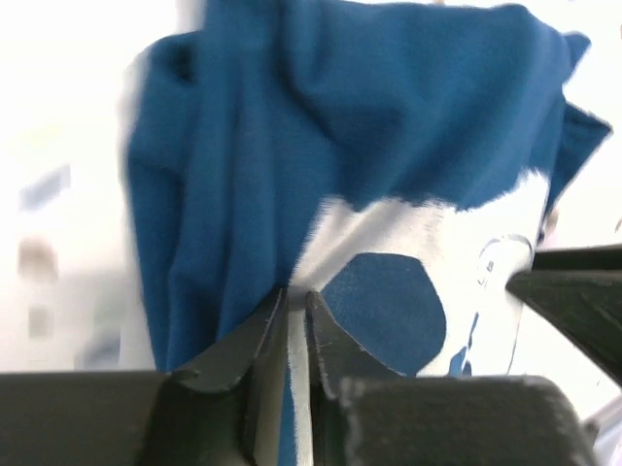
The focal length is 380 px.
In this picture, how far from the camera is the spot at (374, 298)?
The depth is 0.185 m.

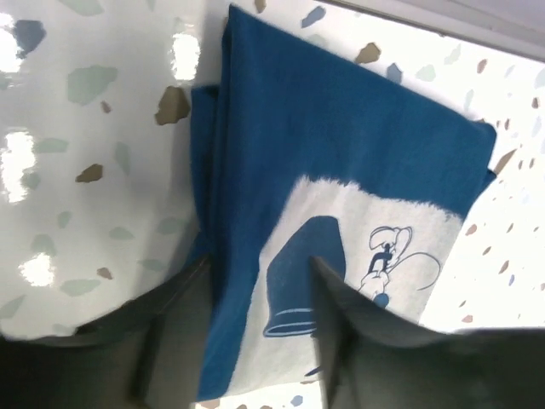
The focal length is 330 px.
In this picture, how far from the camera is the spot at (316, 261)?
The depth is 0.133 m.

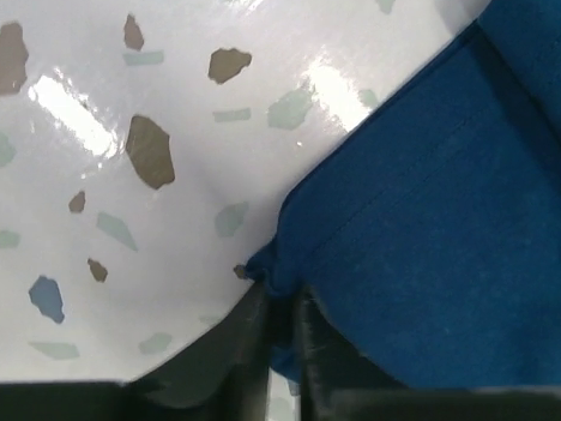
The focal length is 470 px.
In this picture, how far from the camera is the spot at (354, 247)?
The depth is 0.147 m.

